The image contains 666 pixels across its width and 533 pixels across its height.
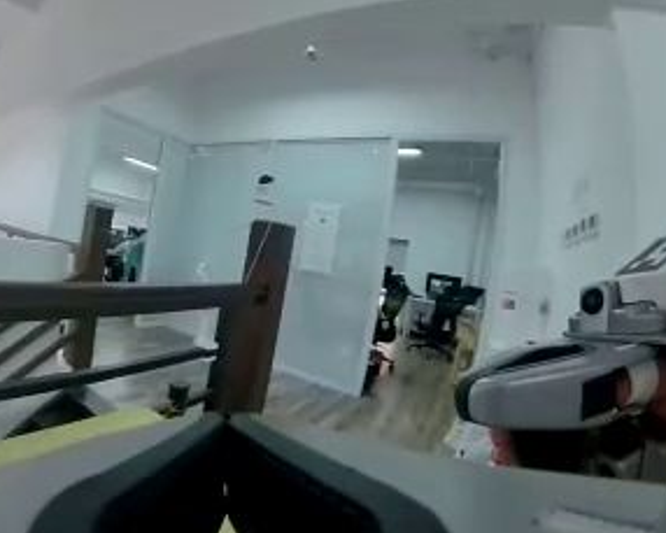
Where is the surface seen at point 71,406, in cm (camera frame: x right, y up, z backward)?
(-158.5, -93.9, -173.1)

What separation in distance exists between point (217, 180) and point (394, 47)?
2378 mm

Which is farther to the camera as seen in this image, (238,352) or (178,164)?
(178,164)

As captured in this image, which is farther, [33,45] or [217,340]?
[33,45]

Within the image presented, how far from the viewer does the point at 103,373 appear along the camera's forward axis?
715mm

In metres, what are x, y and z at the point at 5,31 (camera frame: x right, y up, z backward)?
(-3.944, 3.123, -2.636)

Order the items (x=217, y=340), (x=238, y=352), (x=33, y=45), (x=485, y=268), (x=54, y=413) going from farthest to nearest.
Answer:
(x=485, y=268), (x=33, y=45), (x=54, y=413), (x=238, y=352), (x=217, y=340)

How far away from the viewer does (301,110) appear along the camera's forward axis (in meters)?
3.515

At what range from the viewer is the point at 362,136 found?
330.7cm

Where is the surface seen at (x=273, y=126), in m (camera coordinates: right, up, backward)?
(-0.587, 1.517, -3.622)

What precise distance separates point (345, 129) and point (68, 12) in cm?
295.7

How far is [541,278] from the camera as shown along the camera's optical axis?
206.2 centimetres

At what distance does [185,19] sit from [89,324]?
6.716ft

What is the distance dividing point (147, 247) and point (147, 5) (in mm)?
2655

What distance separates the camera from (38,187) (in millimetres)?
2511

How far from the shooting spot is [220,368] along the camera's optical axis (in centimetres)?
118.4

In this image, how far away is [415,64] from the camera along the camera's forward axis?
122.81 inches

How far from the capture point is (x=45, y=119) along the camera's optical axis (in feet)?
8.369

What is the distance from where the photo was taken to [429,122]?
10.196 feet

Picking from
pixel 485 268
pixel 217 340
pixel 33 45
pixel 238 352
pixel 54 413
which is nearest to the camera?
pixel 217 340

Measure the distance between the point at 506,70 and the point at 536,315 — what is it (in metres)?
2.132

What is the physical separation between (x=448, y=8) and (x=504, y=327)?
1.686 meters

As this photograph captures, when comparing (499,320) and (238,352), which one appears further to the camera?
(499,320)
